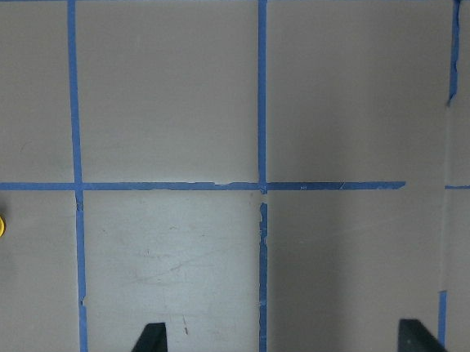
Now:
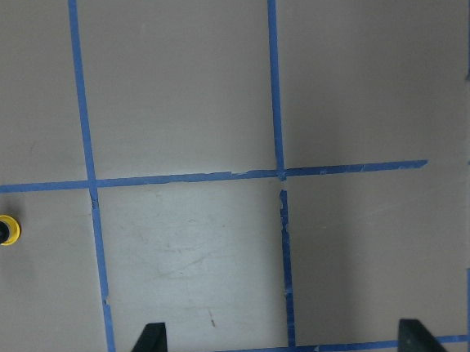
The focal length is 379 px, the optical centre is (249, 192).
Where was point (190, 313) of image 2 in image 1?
[165, 319]
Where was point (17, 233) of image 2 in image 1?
[1, 230]
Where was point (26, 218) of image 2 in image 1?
[11, 216]
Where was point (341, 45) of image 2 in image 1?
[326, 67]
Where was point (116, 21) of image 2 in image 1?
[112, 32]
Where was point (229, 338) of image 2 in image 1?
[202, 347]
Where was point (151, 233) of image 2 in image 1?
[132, 237]
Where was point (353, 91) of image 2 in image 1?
[336, 112]
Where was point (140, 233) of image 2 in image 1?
[121, 237]
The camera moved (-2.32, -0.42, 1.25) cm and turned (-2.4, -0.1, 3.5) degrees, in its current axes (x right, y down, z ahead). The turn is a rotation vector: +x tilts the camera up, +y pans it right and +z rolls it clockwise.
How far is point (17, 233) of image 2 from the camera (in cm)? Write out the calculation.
In image 1: (1, 230)
Lens distortion: small
With the camera's turn undone = (1, 230) rotated by (2.4, 0.1, -3.5) degrees = (5, 229)
Shift in x = 5 - 17 = -12 px
Pixels from centre = 5 - 249 = -244 px
Depth = (focal length * move right - pixels from centre * move ahead) / shift = (379 * (-2.32) - (-244) * 1.25) / (-12) = (-879.28 - (-305)) / (-12) = -574.28 / (-12) = 47.9 cm
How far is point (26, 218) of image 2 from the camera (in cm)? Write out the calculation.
In image 1: (11, 216)
Lens distortion: small
With the camera's turn undone = (11, 216) rotated by (2.4, 0.1, -3.5) degrees = (14, 214)
Shift in x = 14 - 26 = -12 px
Pixels from centre = 14 - 249 = -235 px
Depth = (focal length * move right - pixels from centre * move ahead) / shift = (379 * (-2.32) - (-235) * 1.25) / (-12) = (-879.28 - (-293.75)) / (-12) = -585.53 / (-12) = 48.8 cm
